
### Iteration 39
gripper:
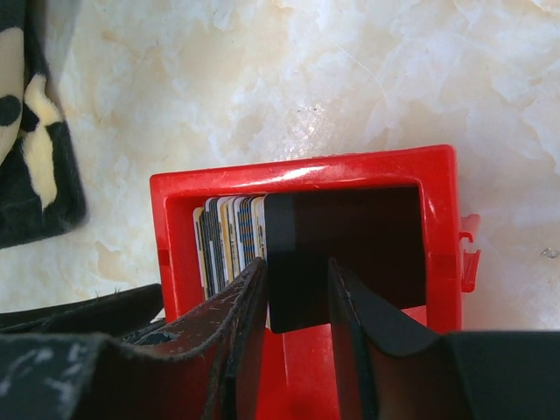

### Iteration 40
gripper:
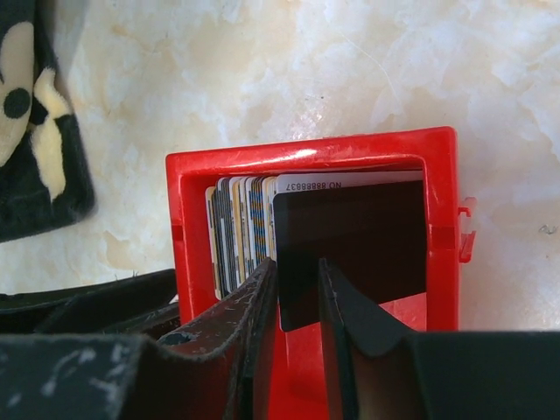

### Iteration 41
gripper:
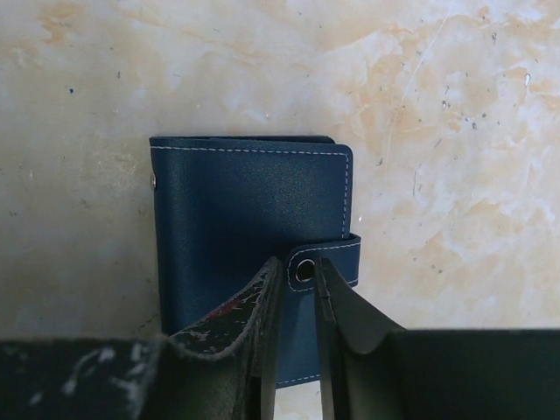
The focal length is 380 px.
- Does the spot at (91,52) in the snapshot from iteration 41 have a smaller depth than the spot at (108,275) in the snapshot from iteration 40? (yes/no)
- Yes.
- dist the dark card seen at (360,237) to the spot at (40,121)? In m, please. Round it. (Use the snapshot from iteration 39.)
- 0.30 metres.
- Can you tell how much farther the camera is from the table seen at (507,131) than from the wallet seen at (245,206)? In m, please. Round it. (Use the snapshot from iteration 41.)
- 0.04 metres.
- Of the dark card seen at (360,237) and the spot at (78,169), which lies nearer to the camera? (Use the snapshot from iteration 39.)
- The dark card seen at (360,237).
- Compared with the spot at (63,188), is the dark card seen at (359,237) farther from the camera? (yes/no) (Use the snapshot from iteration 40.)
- No.
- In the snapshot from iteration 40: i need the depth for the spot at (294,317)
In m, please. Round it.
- 0.14 metres.
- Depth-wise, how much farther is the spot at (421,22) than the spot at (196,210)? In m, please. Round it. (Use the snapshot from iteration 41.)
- 0.02 metres.
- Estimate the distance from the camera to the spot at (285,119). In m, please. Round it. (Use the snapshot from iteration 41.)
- 0.16 metres.
